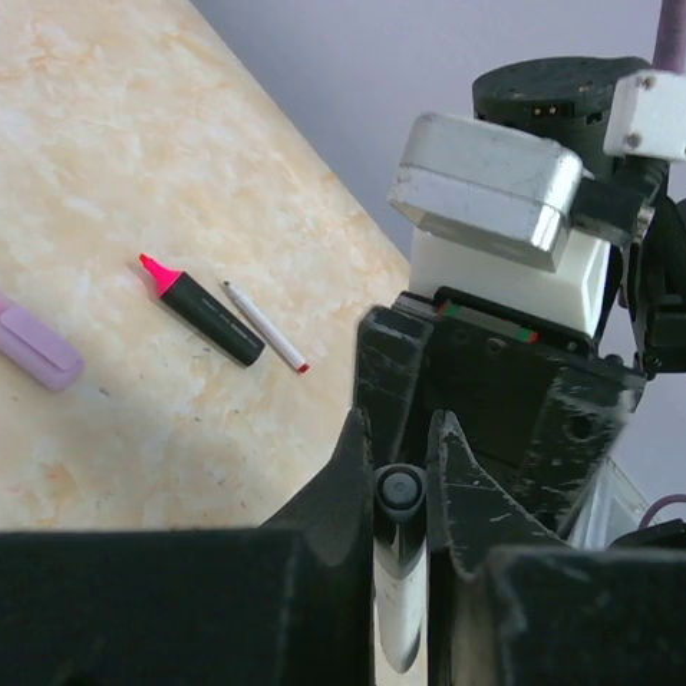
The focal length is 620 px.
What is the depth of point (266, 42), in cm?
68.4
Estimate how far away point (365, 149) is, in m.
0.69
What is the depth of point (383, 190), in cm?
69.4
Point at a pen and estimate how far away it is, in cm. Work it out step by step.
Position in the image: (273, 336)
Opposite edges: (223, 282), (305, 371)
Size in pixels = sqrt((305 - 223)**2 + (371 - 282)**2) = 121 px
Physical size ~ 8.7 cm
Distance = focal length * physical size / size in pixels = 620 * 8.7 / 121 = 44.6 cm
